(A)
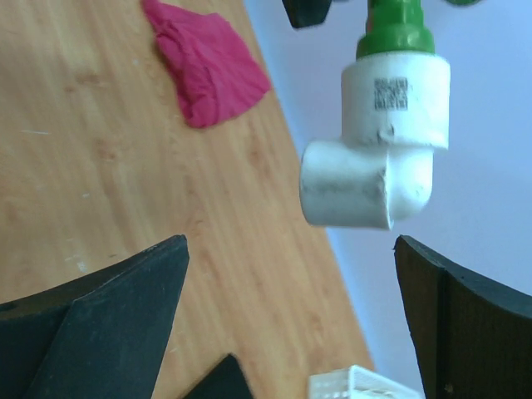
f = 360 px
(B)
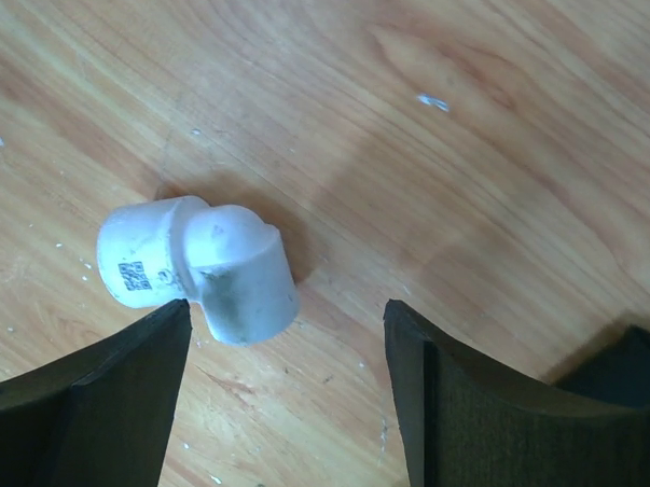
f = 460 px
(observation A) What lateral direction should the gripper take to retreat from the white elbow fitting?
left
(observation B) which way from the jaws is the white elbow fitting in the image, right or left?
left
